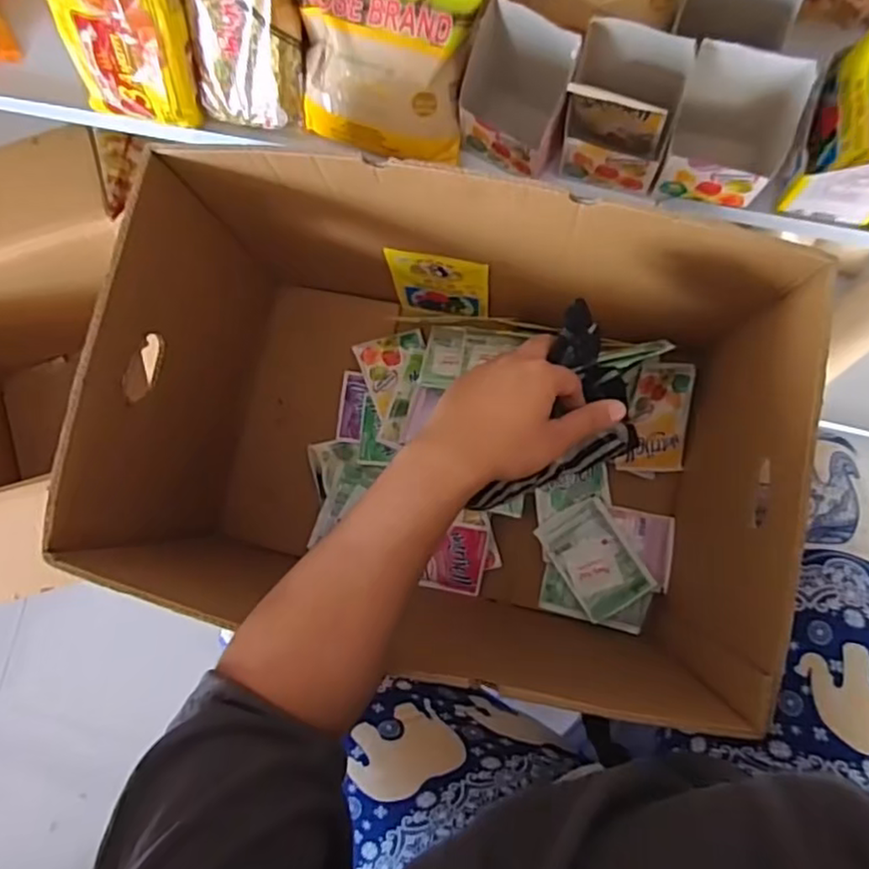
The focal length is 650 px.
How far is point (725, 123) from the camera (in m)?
0.51
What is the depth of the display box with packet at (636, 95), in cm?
54.2
